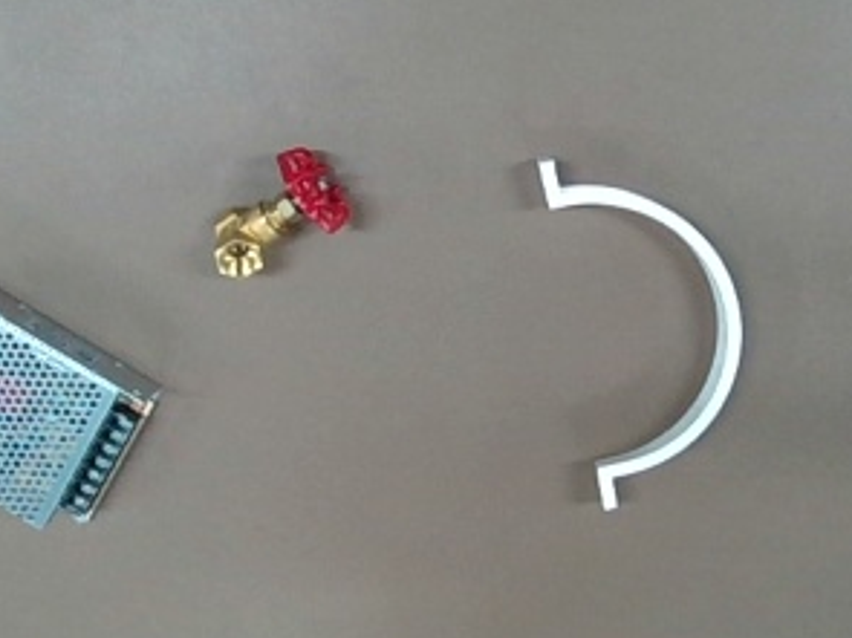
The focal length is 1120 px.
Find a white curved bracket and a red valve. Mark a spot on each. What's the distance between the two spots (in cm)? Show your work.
White curved bracket: pixel (587, 194), depth ≈ 60.0 cm
Red valve: pixel (310, 186), depth ≈ 58.3 cm
Offset across the image ≈ 14.7 cm
Depth offset = 60.0 - 58.3 = 1.7 cm
Straight-line distance = sqrt(offset across the image^2 + depth offset^2) = sqrt(14.7^2 + 1.7^2) = 14.8 cm
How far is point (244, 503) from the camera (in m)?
0.667
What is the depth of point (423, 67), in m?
0.614
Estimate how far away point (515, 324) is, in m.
0.637
